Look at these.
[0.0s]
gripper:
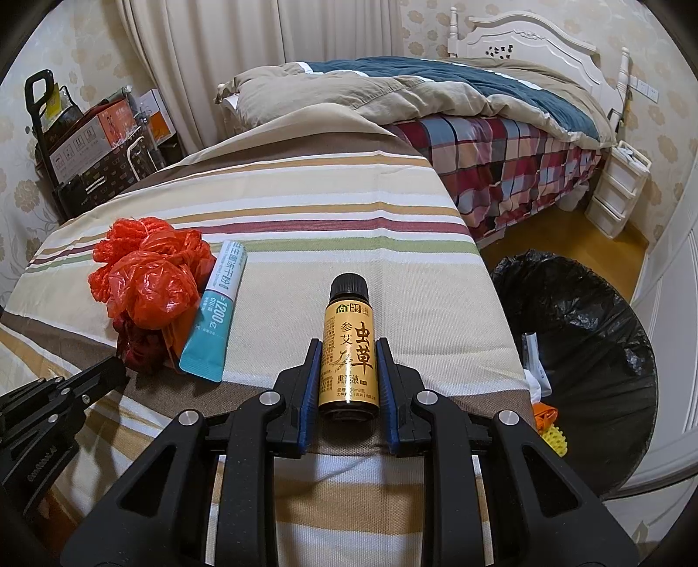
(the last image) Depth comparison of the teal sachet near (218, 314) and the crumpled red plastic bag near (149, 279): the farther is the teal sachet.
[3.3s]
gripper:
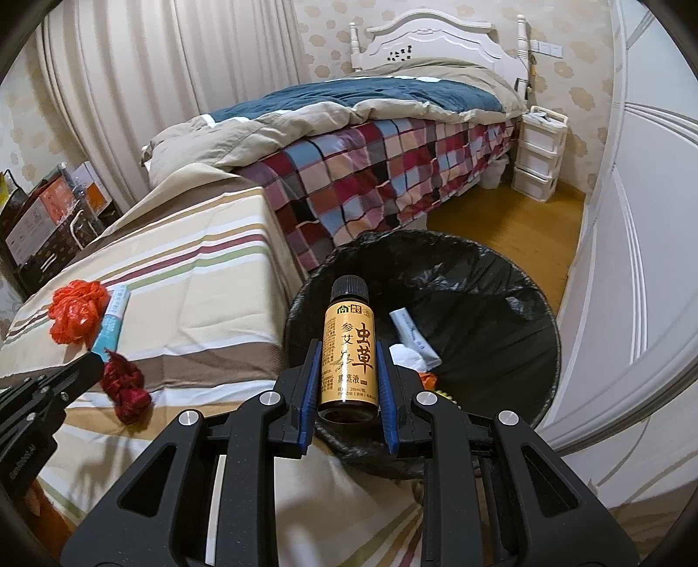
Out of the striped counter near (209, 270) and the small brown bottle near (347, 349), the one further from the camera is the striped counter.
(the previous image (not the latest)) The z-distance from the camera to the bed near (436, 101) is 14.8 inches.
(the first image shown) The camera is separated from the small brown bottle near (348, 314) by 4.6 inches.
